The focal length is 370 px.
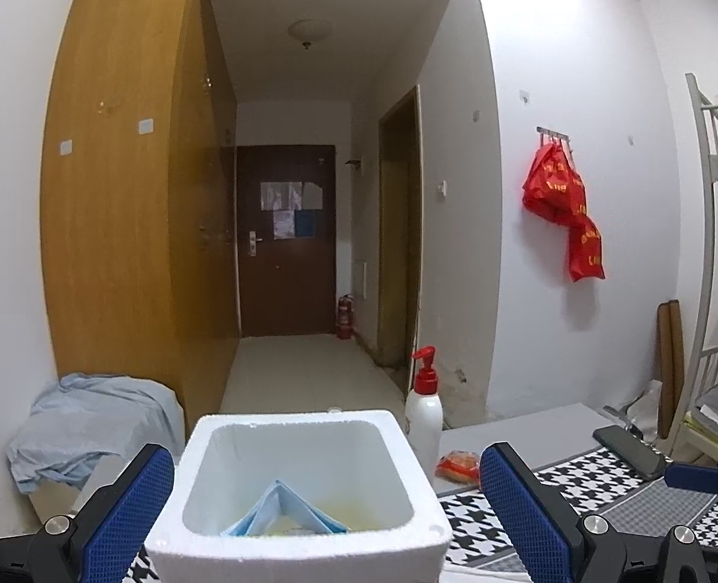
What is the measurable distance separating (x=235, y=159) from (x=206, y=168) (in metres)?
1.756

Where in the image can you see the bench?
(682, 514)

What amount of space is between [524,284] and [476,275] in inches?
9.01

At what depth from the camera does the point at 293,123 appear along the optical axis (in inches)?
142.66

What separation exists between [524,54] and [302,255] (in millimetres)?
2968

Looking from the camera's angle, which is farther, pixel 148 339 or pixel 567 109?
pixel 567 109

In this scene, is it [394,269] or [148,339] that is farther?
[394,269]

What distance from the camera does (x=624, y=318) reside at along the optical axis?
5.425ft

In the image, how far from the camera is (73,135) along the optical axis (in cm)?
103.1

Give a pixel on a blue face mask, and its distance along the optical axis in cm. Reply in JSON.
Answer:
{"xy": [284, 514], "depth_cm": 29.3}

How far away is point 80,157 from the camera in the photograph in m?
1.057

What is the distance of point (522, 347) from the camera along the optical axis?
1.492m

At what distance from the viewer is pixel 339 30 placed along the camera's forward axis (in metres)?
2.149

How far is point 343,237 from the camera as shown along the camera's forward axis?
3.923 meters

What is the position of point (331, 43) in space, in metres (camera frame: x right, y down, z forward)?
(-0.159, -1.901, 2.340)

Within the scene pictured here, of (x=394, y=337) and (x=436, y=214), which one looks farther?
(x=394, y=337)

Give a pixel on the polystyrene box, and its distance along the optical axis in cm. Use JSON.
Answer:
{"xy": [299, 544], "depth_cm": 16.0}

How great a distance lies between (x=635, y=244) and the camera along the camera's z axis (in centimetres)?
161.0

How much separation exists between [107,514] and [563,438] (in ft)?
2.183

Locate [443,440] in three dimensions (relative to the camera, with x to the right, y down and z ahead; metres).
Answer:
(0.142, 0.238, 0.555)
